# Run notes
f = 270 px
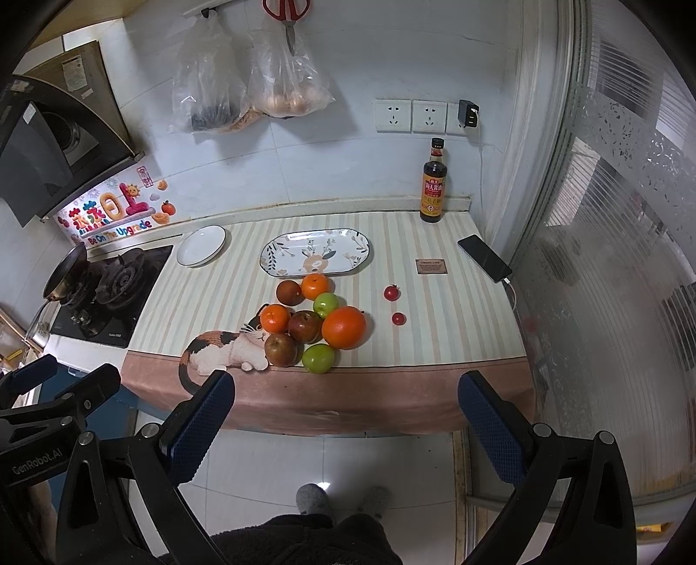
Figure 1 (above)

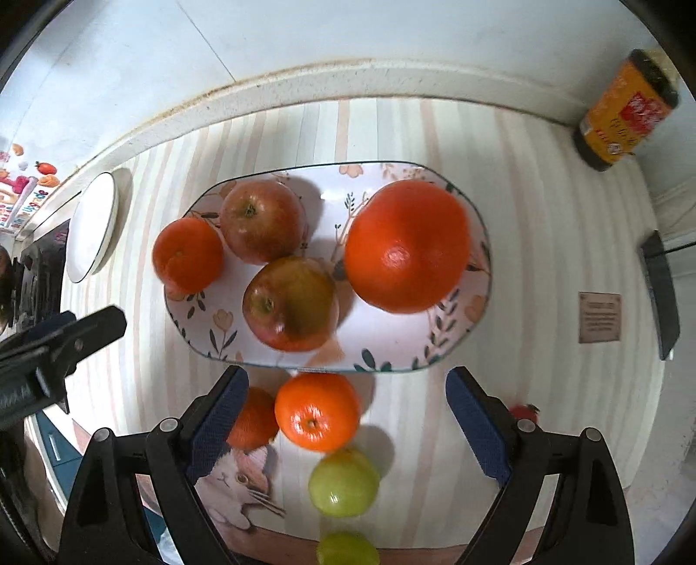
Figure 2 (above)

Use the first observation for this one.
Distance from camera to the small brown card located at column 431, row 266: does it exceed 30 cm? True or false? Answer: true
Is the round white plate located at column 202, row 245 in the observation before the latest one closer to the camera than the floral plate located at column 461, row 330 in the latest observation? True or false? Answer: false
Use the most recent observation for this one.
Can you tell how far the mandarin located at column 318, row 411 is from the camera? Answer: 16.3 cm
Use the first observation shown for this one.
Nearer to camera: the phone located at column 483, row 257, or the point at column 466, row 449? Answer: the phone located at column 483, row 257
